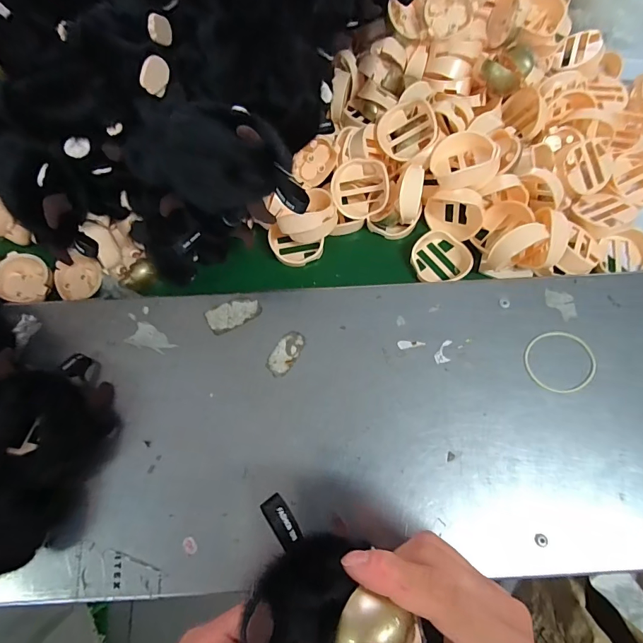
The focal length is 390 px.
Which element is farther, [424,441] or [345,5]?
[345,5]

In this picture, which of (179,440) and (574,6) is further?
(574,6)

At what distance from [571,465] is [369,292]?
8.48 inches

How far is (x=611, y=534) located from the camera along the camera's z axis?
294 mm

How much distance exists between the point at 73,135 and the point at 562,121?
473 millimetres

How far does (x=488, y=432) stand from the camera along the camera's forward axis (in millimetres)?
321

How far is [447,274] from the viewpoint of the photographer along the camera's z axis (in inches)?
15.39

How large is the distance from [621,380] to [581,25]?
1.425ft

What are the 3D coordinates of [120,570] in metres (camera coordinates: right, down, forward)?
(-0.150, 0.186, 0.294)

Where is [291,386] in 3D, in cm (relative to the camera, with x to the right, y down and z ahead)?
(-2.6, 5.5, 33.8)

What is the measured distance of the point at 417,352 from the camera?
1.134 feet

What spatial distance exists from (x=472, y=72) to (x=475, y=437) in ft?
1.21

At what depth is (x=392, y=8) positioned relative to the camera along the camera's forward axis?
0.41 meters

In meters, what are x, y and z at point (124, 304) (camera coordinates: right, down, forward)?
(-0.180, -0.016, 0.359)

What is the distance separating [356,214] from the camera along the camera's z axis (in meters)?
0.40

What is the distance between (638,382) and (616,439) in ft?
0.18

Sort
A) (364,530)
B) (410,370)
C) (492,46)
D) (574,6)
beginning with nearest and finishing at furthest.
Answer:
(364,530)
(410,370)
(492,46)
(574,6)

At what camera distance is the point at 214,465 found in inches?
12.58

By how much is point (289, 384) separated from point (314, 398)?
2.5cm

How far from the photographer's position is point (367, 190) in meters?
0.40

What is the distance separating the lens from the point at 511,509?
30.4 centimetres

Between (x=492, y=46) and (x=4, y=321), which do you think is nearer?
(x=4, y=321)

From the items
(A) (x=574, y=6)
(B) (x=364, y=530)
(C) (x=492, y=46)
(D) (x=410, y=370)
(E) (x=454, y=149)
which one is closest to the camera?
(B) (x=364, y=530)
